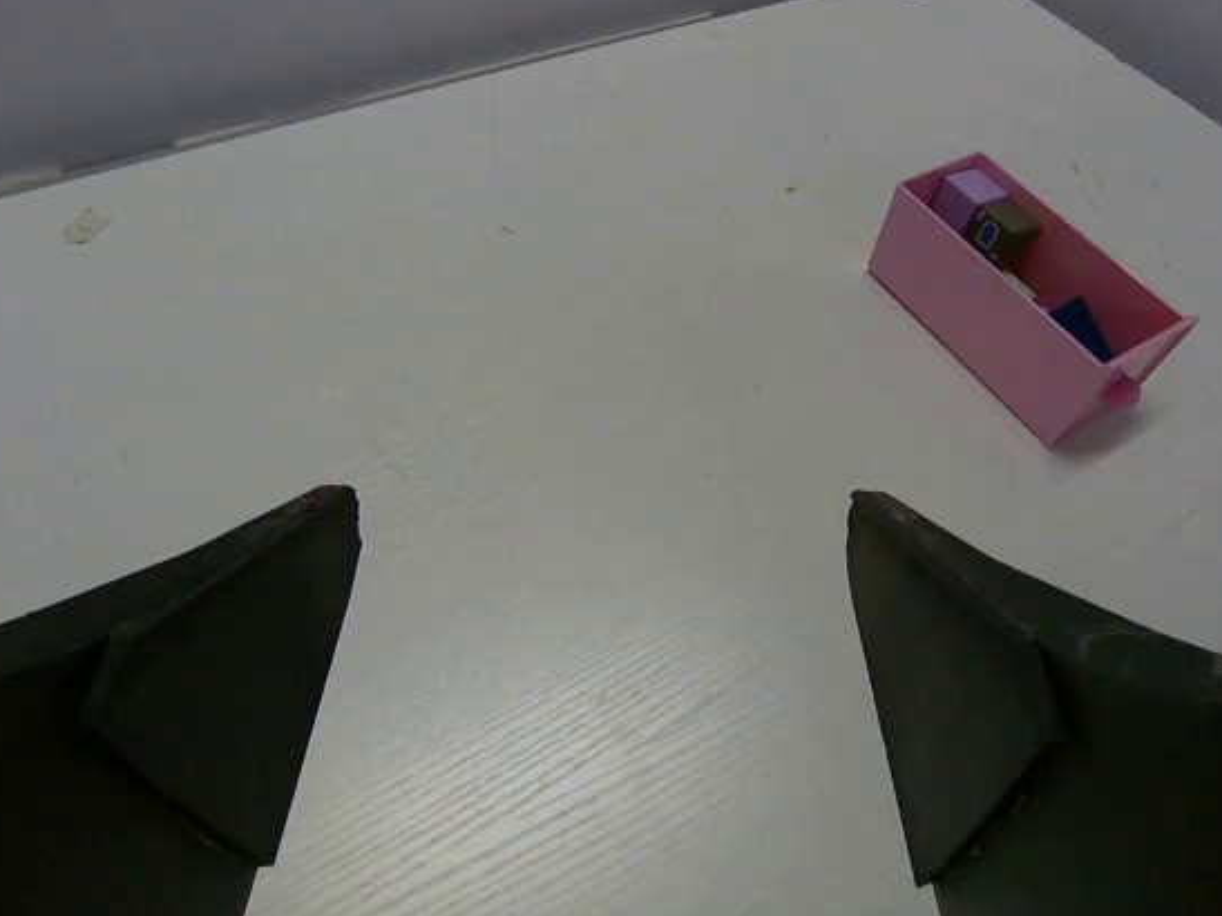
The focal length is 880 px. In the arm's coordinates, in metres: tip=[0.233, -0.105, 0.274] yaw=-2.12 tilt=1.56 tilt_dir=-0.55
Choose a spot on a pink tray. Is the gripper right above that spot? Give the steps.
Pink tray: pixel (1006, 336)
Where the gripper would land: (555, 858)
Gap right in the image ≈ 0.239 m
Gap up in the image ≈ 0.266 m
Image right, in the arm's axes = (cos(yaw), sin(yaw)) = (cos(-2.12), sin(-2.12)) = (-0.522, -0.853)
Image up, in the arm's axes = (-sin(yaw), cos(yaw)) = (0.853, -0.522)
Move = gap right × image right + gap up × image up = 0.239 × (-0.522, -0.853) + 0.266 × (0.853, -0.522) = (0.102, -0.343) m
New position = tip + move = (0.233, -0.105) + (0.102, -0.343) = (0.335, -0.448) m
Length of the move = √(0.102² + (-0.343)²) = 0.358 m
Lined up (within 0.02 m)? 0.358 ≥ 0.02, so no
